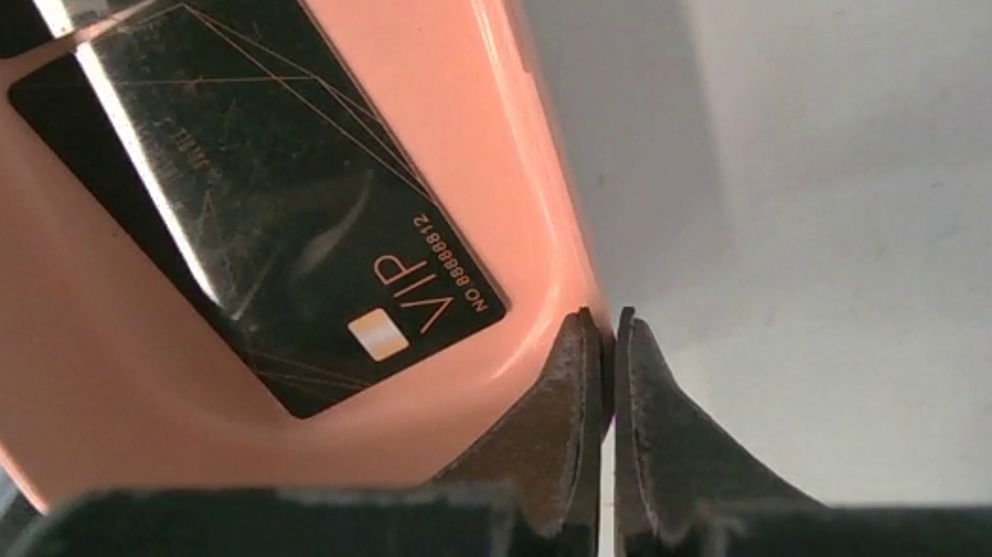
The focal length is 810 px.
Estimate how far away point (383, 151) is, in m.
0.153
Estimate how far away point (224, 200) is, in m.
0.152
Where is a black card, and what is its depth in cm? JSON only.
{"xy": [336, 270], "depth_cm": 16.1}
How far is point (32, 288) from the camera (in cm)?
14.0
